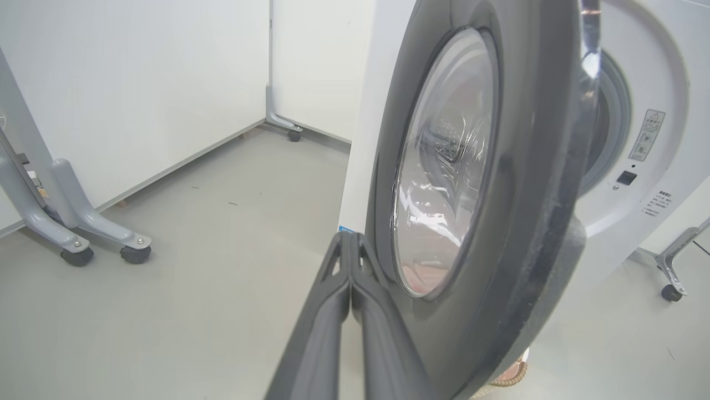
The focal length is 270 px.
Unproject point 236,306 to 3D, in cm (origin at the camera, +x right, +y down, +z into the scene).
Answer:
(-24.6, 19.0, 54.2)

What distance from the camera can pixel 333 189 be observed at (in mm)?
950

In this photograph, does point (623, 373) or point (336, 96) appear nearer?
point (623, 373)

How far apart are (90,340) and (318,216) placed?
54.9 cm

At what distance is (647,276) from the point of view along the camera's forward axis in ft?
3.288

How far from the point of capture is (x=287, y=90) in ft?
3.885

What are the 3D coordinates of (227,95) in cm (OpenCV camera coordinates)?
(-48.6, -43.9, 99.8)

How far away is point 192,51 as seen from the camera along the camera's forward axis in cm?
79.9

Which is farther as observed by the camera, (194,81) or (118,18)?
(194,81)

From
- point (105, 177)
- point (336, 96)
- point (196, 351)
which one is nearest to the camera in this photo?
point (196, 351)

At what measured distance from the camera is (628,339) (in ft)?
2.653

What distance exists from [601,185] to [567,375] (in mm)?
514

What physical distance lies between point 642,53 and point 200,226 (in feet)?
2.874

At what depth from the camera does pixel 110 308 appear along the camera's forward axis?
46.8 cm

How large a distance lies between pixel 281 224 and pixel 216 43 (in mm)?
654

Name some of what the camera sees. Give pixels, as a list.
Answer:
- washing machine door (533,167)

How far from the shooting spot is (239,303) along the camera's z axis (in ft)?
1.803

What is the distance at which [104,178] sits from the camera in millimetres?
678
